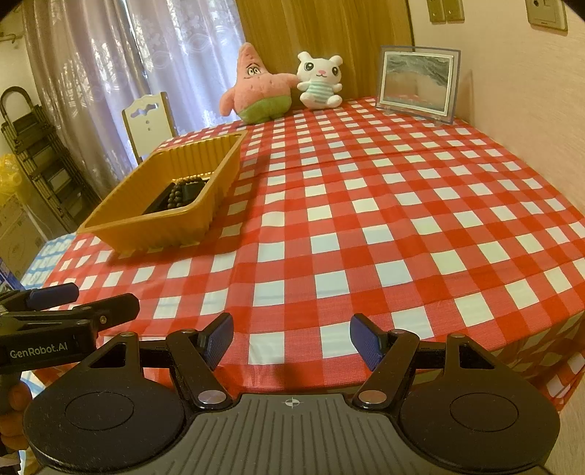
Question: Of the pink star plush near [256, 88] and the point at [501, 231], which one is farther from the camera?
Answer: pink star plush near [256, 88]

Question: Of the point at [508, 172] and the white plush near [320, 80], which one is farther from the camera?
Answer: white plush near [320, 80]

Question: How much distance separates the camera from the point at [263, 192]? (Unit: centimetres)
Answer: 38.6

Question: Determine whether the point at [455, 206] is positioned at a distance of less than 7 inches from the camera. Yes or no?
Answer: No

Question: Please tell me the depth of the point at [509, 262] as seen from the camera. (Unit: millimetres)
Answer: 199

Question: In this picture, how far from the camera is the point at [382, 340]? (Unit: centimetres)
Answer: 9.3

